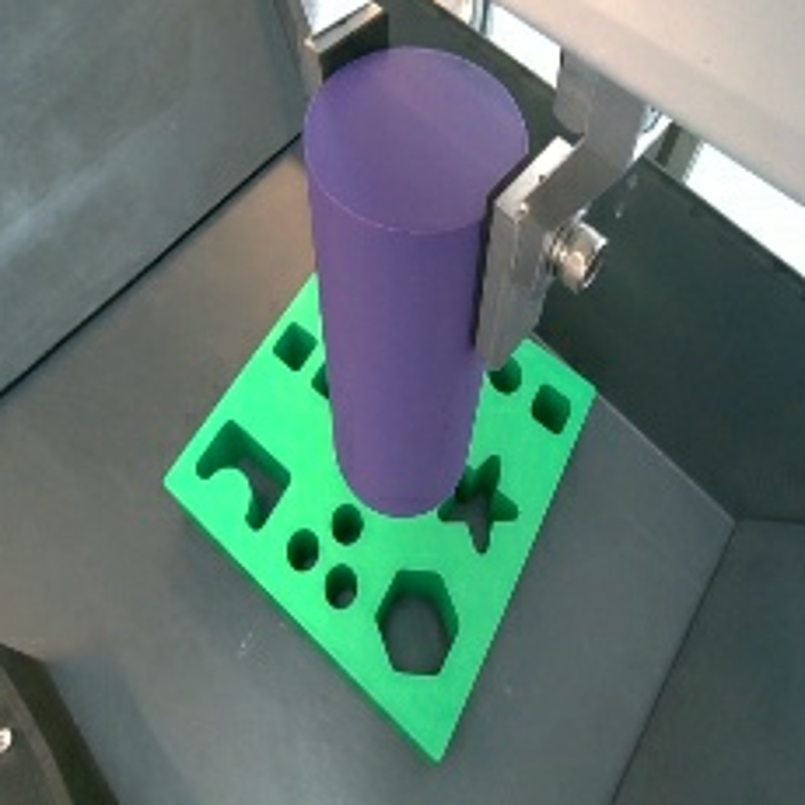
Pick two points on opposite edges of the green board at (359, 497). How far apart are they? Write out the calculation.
Real span ≈ 23.5 cm
Edge pixels: (201, 431), (520, 566)
Apparent span = √((520 − 201)² + (566 − 431)²) = 346 px
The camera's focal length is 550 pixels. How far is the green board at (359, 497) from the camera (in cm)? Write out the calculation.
Depth = focal length × real span / apparent span = 550 × 23.5 / 346 = 37.4 cm
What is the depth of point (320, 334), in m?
0.43
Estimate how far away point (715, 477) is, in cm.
42.9
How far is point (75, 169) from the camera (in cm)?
47.6
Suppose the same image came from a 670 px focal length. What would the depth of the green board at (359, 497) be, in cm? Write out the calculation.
Depth = focal length × real span / apparent span = 670 × 23.5 / 346 = 45.5 cm
